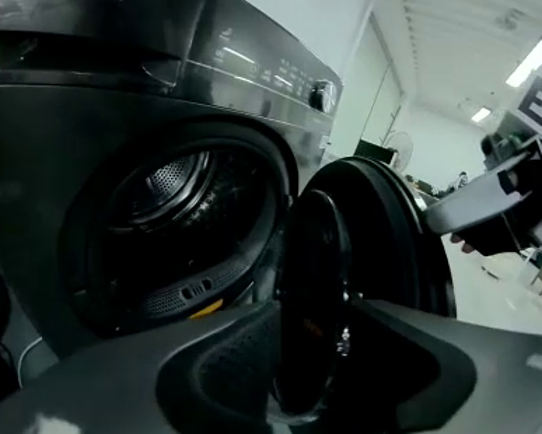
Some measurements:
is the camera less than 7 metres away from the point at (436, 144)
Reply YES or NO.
YES
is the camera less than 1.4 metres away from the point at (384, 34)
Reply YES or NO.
NO
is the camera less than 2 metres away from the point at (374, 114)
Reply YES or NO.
NO
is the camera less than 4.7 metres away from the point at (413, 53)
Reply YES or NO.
YES
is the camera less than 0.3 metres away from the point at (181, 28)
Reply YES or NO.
YES
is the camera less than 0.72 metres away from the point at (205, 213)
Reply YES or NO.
YES
